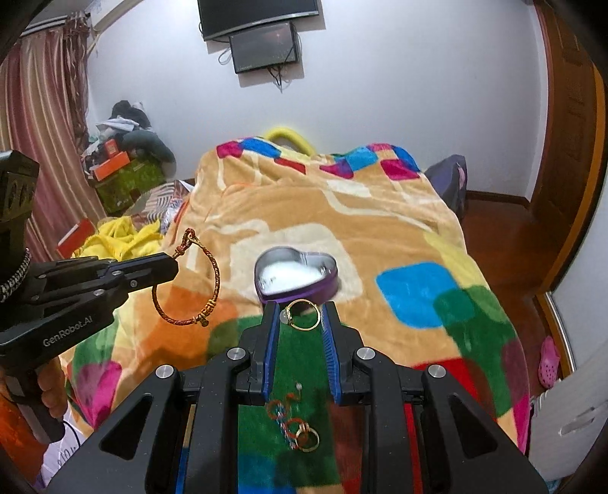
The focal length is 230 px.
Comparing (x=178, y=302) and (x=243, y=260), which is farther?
(x=243, y=260)

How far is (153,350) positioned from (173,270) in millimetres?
116

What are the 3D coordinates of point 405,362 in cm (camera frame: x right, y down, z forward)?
(9.6, 9.9, 17.6)

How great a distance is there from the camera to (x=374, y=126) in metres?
1.28

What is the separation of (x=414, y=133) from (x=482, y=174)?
66.3 centimetres

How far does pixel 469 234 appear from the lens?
1165 millimetres

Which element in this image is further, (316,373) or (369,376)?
(316,373)

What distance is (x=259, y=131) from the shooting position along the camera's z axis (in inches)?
55.70

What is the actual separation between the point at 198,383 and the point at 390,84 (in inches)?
61.89

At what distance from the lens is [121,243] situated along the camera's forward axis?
1.858 feet

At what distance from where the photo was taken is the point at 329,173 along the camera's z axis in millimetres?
730

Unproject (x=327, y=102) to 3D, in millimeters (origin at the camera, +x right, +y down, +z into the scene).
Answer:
(189, -916, 1227)

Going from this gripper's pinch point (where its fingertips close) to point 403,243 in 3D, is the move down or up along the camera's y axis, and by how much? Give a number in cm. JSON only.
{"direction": "up", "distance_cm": 4.8}

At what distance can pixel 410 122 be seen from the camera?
1.20 m

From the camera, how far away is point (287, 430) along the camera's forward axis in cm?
15.0

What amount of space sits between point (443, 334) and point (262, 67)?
1.51 meters

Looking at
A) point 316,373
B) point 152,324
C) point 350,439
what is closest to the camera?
point 350,439

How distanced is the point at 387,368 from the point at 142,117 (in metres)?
2.05

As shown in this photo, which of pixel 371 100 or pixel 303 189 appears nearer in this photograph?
pixel 303 189

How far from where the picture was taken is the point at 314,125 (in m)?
1.34

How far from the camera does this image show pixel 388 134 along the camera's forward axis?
1.29 meters

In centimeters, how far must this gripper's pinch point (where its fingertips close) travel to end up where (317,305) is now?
13.1

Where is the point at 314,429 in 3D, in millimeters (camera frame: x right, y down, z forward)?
(14, 144, 151)

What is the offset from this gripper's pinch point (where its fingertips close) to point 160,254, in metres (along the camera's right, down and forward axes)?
(-0.099, -0.035, 0.021)

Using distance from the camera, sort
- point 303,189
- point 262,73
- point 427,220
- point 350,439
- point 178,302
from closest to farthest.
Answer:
point 350,439 < point 178,302 < point 303,189 < point 427,220 < point 262,73

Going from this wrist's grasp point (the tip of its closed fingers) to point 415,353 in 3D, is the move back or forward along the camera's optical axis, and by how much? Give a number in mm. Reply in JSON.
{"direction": "forward", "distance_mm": 52}

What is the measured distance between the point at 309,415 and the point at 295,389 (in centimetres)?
2.8
